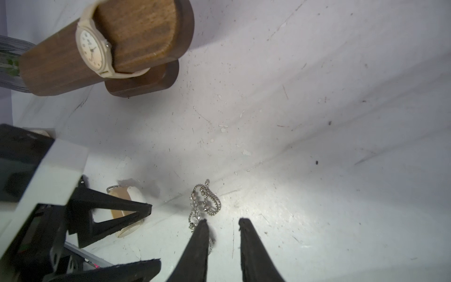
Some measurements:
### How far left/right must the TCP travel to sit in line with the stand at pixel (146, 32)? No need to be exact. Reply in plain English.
The side offset from the fingertips to the stand at pixel (146, 32) works out to 6 centimeters left.

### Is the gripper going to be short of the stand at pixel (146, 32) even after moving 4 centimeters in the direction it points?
Yes.

